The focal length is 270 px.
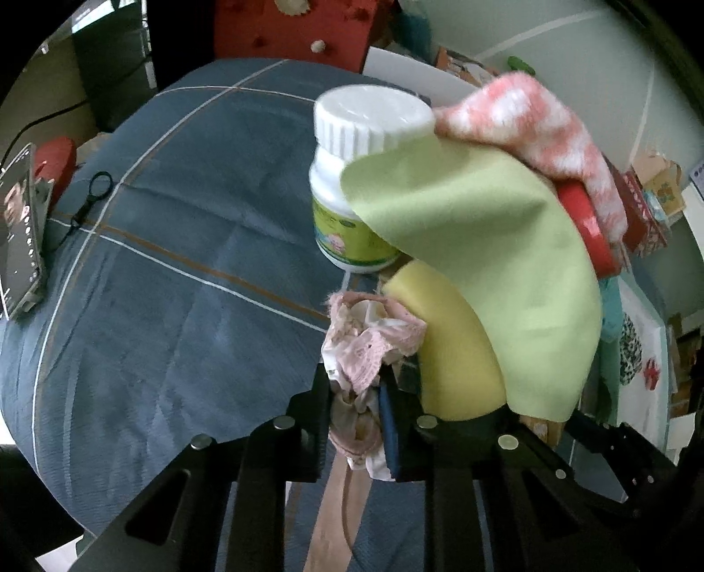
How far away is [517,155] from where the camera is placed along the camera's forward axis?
9.1 cm

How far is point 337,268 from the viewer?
0.169 metres

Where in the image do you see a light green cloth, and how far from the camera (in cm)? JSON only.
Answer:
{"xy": [484, 247], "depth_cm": 9.5}

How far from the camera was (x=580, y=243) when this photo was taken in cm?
7.5

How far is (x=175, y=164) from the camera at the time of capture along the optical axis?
165 mm

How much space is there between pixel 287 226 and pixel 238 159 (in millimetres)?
78

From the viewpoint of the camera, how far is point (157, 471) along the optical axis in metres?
0.102

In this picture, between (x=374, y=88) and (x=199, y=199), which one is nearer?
(x=374, y=88)

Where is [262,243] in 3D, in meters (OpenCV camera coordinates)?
(-0.056, -0.037, 0.164)

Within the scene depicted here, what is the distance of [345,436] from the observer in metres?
0.108

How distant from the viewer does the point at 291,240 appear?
0.554ft

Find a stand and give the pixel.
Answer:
[20,233]

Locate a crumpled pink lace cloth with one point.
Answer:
[370,339]

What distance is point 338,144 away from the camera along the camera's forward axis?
88mm

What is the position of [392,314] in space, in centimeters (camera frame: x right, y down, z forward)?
(2.2, 0.6, 14.0)

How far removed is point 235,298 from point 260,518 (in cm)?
12.8

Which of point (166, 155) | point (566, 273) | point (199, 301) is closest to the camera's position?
point (566, 273)

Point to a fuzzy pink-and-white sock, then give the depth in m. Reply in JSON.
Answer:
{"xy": [537, 128], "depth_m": 0.066}

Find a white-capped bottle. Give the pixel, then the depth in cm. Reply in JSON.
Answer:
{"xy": [329, 179], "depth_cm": 10.8}

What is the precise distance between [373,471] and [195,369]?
0.356 ft

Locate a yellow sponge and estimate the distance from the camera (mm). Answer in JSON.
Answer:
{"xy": [453, 348], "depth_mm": 134}

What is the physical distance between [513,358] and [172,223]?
0.734 ft

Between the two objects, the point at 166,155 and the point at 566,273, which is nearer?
the point at 566,273
